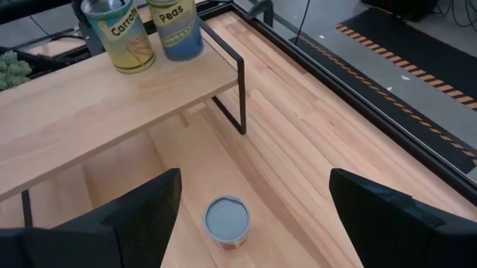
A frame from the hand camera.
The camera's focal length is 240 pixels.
to reach the can near (x=113, y=17) the gripper should move how much each direction in its frame
A. 7 inches left, 4 inches up, 10 inches forward
B. 7 inches left, 4 inches down, 10 inches forward
C. 7 inches right, 4 inches up, 10 inches forward
D. 7 inches right, 4 inches down, 10 inches forward
A
